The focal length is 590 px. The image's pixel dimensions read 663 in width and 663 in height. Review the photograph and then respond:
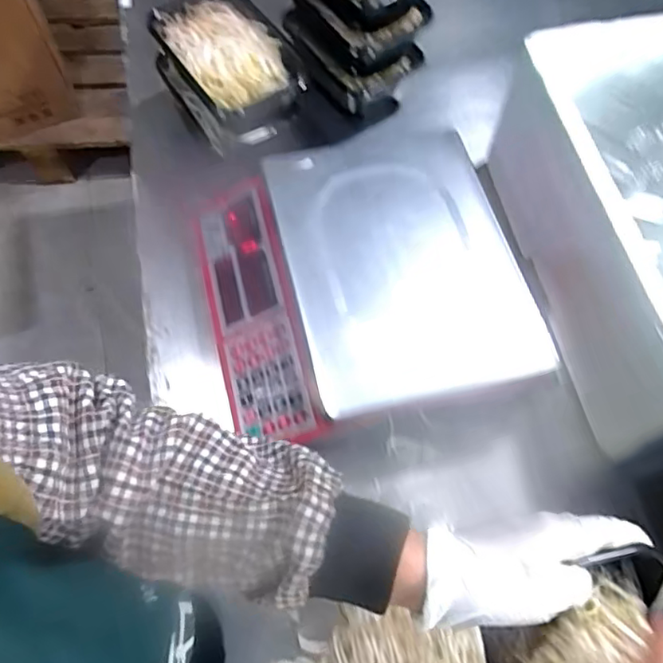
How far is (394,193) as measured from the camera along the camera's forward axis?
2.028 feet

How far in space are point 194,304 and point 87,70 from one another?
142.4 cm

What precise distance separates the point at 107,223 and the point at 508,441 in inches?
53.61

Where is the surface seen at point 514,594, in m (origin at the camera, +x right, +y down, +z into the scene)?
(0.092, 0.132, 0.296)

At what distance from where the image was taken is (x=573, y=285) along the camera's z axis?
62.8cm

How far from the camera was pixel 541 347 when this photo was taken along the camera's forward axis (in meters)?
0.549

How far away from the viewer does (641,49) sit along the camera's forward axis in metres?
0.626

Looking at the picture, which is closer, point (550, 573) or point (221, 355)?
point (550, 573)

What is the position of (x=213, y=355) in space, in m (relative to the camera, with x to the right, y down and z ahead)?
(-0.124, 0.026, 0.623)

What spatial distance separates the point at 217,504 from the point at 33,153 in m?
1.682

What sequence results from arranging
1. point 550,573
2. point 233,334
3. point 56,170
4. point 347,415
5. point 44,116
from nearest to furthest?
point 550,573
point 347,415
point 233,334
point 44,116
point 56,170

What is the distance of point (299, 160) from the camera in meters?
0.623

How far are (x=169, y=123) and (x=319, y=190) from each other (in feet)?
0.906

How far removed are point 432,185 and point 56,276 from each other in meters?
1.380

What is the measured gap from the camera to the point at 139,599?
0.259 m

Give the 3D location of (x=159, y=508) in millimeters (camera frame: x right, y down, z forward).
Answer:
(-92, 94, 314)

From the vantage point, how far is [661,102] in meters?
0.604

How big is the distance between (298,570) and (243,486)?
0.051 metres

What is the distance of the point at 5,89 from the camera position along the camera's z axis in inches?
54.60

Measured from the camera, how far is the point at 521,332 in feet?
1.840

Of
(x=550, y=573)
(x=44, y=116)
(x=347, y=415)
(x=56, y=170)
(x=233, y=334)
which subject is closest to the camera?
(x=550, y=573)

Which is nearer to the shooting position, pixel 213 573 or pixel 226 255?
pixel 213 573

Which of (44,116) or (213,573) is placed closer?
(213,573)
